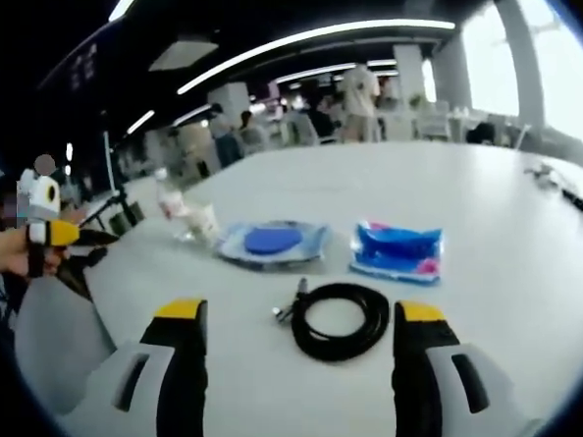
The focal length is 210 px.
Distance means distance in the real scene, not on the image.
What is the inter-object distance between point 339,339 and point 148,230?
2.143ft

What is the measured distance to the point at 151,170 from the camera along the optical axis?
4.32 metres

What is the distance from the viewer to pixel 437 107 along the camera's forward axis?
212.3 cm

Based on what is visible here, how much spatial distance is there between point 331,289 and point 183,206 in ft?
1.19

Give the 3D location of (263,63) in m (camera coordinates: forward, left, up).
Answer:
(4.031, 0.716, 3.773)

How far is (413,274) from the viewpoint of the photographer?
0.23 meters

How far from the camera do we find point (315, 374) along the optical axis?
0.16 metres

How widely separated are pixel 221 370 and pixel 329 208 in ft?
1.21

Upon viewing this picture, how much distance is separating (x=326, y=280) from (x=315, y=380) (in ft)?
0.46

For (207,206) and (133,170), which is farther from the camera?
(133,170)

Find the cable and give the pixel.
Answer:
(342, 318)

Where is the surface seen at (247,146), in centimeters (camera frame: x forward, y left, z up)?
(309.5, 69.1, 112.2)

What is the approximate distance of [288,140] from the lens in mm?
3813

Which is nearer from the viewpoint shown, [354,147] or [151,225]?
[151,225]

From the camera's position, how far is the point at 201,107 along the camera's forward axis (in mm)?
4384

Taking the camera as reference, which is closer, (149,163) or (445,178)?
(445,178)

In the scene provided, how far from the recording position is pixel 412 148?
0.76m

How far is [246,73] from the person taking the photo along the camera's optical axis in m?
4.26
